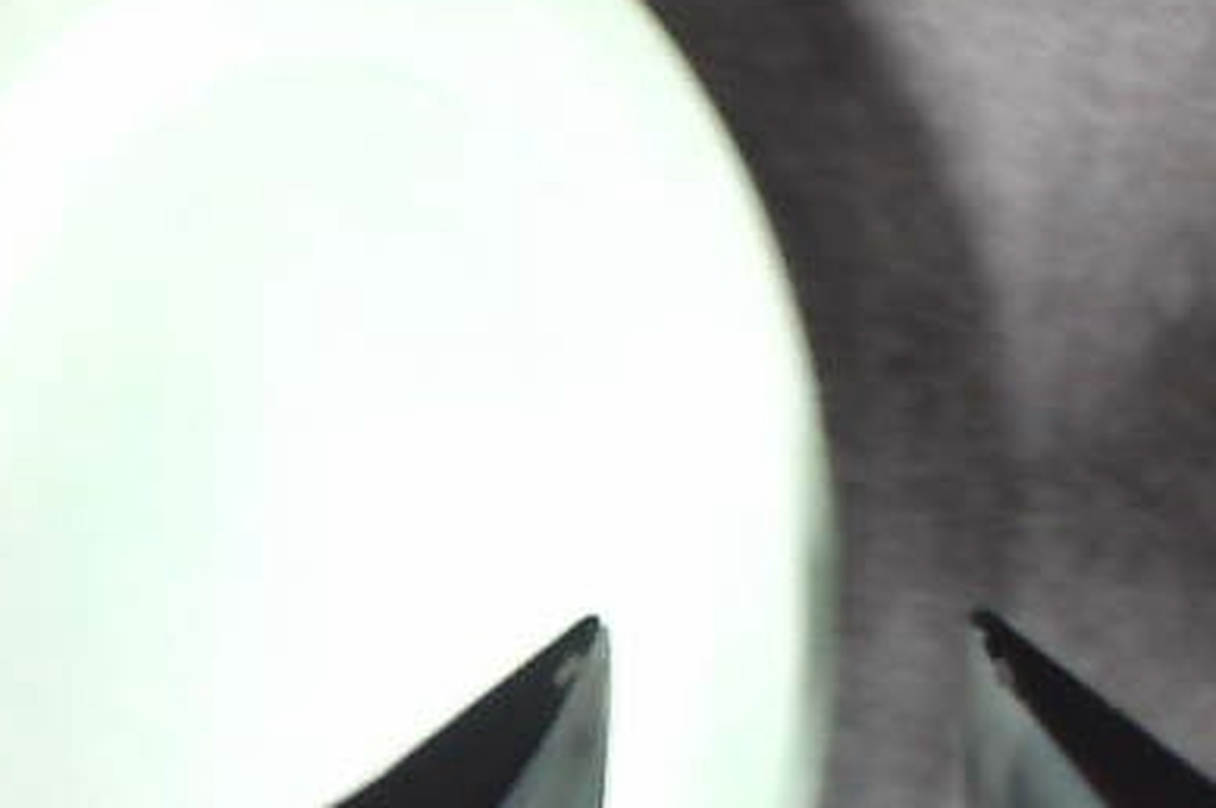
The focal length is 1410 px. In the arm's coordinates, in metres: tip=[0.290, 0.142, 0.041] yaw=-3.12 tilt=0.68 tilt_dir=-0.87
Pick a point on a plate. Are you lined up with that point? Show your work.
Plate: pixel (286, 321)
Spot straight below the gripper: (917, 639)
Gap right in the picture: about -0.092 m
Gap up in the picture: about 0.042 m
Picture right, in the arm's axes = (cos(yaw), sin(yaw)) = (cos(-3.12), sin(-3.12)) = (-1.000, -0.022)
Picture up, in the arm's axes = (-sin(yaw), cos(yaw)) = (0.022, -1.000)
Move = gap right * picture right + gap up * picture up = -0.092 * (-1.000, -0.022) + 0.042 * (0.022, -1.000) = (0.093, -0.040) m
Target = tip + move = (0.290, 0.142) + (0.093, -0.040) = (0.383, 0.102) m
Length of the move = sqrt(0.093^2 + (-0.040)^2) = 0.101 m
Lined up (within 0.02 m)? 0.101 >= 0.02, so no
